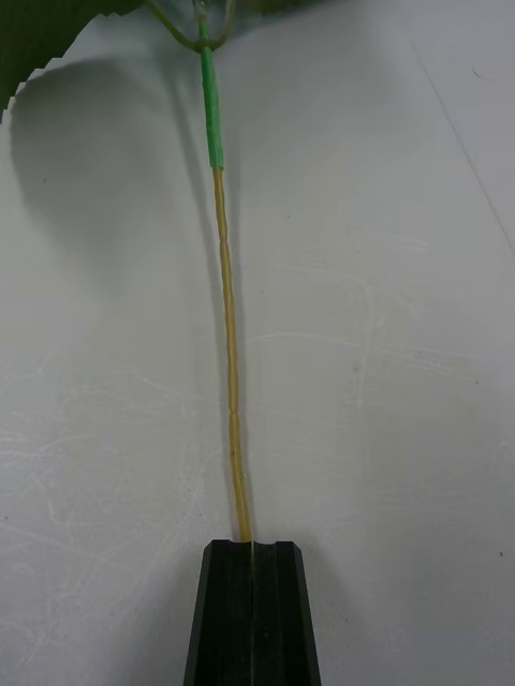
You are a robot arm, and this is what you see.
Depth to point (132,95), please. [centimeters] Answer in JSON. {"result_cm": 15.1}
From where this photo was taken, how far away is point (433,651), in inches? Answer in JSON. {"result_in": 4.2}
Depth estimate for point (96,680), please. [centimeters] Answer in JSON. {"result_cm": 9.8}
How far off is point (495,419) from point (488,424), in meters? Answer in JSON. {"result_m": 0.003}
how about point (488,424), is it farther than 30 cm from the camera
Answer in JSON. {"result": false}
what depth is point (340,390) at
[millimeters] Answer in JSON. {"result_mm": 124}
